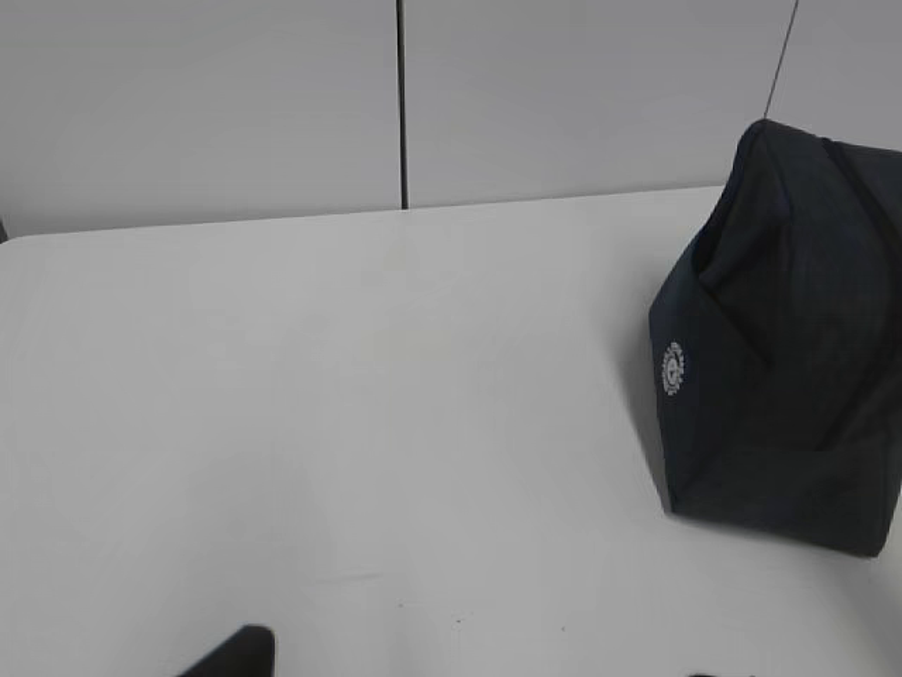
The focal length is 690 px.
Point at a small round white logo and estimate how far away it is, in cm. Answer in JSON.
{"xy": [675, 367], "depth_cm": 43.5}
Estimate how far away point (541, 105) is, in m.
0.673
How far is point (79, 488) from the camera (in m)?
0.438
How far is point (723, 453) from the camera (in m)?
0.378
